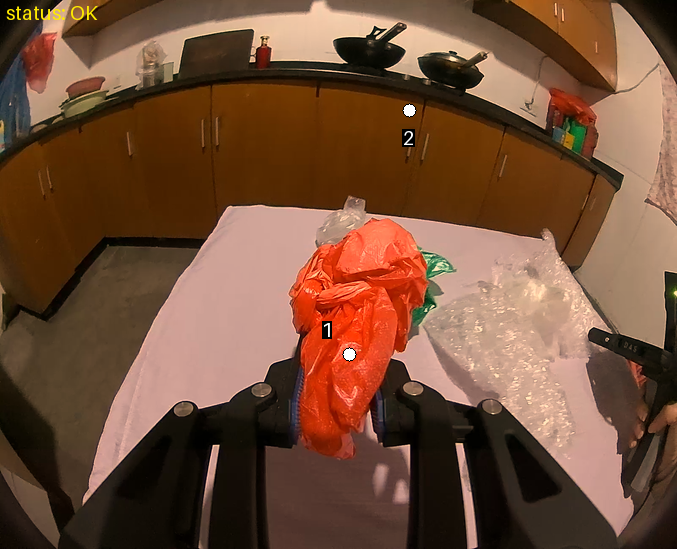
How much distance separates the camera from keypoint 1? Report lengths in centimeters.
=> 8.5 cm
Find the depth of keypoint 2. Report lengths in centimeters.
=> 76.9 cm
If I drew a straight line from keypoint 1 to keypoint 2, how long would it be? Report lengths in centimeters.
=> 94.9 cm
